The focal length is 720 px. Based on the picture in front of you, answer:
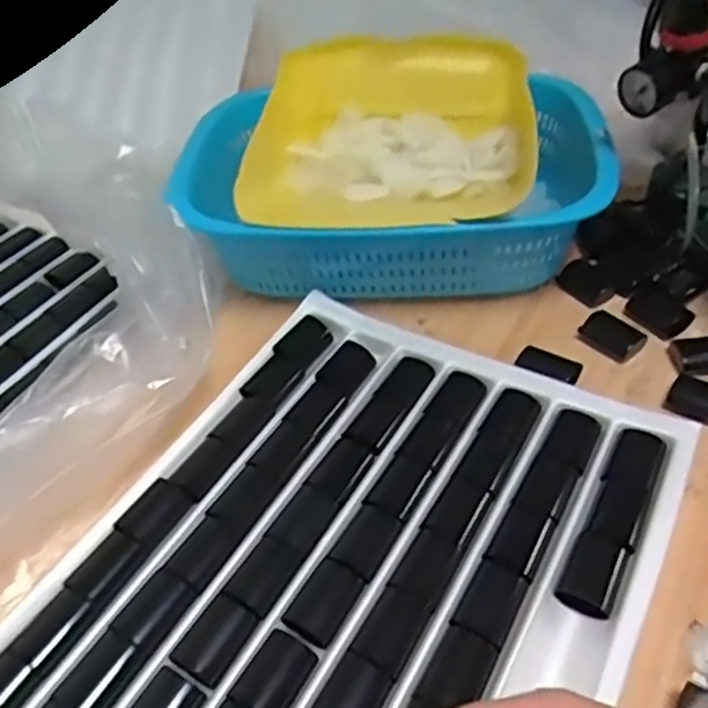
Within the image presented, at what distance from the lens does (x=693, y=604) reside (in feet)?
1.445

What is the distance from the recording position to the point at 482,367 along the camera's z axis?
574mm

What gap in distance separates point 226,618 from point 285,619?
0.037m

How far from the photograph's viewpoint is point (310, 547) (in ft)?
1.556

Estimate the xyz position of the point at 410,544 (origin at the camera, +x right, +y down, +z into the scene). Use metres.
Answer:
(0.036, 0.123, 0.467)

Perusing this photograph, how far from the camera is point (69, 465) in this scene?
19.98 inches

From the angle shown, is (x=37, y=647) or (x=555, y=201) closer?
(x=37, y=647)

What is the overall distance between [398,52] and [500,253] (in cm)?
30.6

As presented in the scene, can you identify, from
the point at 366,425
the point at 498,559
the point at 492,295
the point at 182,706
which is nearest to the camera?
the point at 182,706

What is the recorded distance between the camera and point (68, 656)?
1.420 feet

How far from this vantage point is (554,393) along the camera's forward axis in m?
0.549

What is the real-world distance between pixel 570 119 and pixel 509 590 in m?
0.481

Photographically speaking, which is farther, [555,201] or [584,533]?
[555,201]

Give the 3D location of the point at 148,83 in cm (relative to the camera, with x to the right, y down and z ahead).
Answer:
(-25.9, -34.1, 91.0)

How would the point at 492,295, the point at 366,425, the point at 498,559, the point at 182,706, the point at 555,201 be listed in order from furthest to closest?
the point at 555,201 → the point at 492,295 → the point at 366,425 → the point at 498,559 → the point at 182,706

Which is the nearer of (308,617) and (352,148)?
(308,617)

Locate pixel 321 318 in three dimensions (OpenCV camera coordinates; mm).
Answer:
(-29, -31, 629)

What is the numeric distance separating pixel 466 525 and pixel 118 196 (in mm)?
371

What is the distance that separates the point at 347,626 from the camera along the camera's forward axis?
16.99 inches

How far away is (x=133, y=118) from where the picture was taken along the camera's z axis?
2.907 feet

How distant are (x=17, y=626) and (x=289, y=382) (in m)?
0.255

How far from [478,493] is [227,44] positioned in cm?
68.6

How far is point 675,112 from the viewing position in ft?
1.978
